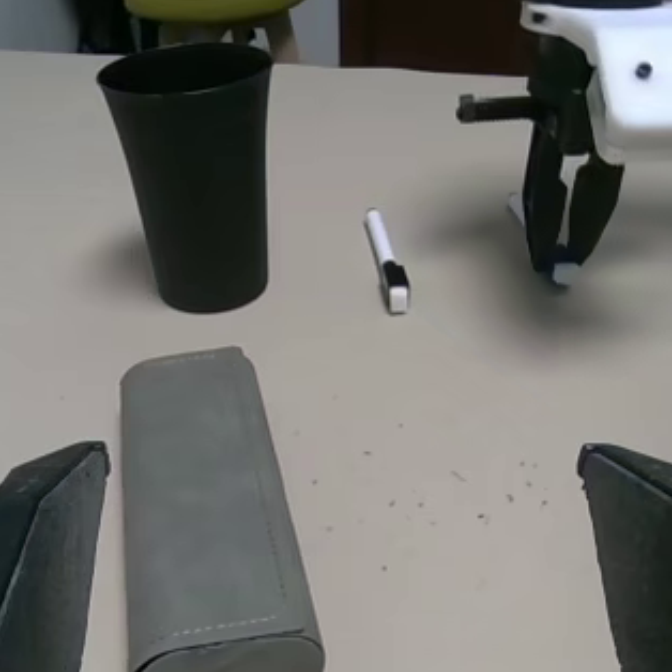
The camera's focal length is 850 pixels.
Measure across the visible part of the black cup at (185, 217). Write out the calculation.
Real size ≈ 12.9 cm
Endpoints: (185, 46), (185, 311)
Size in the image = 311 - 46 = 265 px
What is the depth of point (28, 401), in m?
0.38
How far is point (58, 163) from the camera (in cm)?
60.6
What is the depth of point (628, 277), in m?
0.43
